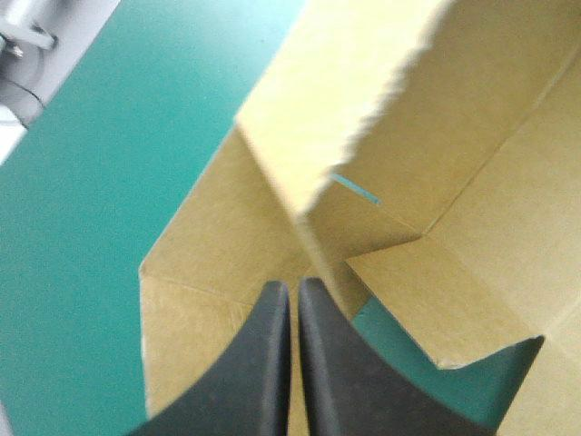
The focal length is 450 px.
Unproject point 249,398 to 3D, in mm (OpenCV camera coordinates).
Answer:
(-6, 30, 67)

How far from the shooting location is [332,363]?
0.254ft

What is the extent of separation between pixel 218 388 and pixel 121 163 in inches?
17.54

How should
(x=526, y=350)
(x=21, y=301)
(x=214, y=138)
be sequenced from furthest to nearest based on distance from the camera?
(x=21, y=301) > (x=214, y=138) > (x=526, y=350)

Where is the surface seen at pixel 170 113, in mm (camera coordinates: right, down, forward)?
(-119, -84, 459)

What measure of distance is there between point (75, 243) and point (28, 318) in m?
0.104

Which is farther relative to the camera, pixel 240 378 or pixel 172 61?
pixel 172 61

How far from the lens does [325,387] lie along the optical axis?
0.071 m

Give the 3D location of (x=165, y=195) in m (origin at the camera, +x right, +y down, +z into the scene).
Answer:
(-0.121, 0.000, 0.450)

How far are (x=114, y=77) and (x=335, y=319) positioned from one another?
478 mm

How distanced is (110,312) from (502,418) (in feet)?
1.184

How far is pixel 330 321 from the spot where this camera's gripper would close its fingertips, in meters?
0.029

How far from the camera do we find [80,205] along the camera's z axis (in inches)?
19.60

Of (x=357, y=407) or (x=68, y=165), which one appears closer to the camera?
(x=357, y=407)

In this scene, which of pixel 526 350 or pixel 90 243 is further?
pixel 90 243

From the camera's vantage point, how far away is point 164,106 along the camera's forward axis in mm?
463

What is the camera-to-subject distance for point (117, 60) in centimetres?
49.9

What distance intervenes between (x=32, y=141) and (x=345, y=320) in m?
0.560

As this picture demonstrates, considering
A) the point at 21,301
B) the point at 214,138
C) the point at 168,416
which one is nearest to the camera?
the point at 168,416

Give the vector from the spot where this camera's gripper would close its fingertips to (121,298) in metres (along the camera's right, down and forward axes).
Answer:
(-0.169, 0.073, 0.337)

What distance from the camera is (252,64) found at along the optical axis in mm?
421

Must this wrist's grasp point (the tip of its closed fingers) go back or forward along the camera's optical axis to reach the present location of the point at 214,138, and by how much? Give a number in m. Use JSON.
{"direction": "forward", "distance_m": 0.312}

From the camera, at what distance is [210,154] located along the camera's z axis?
1.420 feet

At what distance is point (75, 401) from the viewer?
462mm

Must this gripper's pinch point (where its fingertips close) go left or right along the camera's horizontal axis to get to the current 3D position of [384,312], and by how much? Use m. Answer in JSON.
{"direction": "right", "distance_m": 0.074}

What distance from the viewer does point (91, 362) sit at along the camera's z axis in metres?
0.461

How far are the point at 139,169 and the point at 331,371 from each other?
42.9 cm
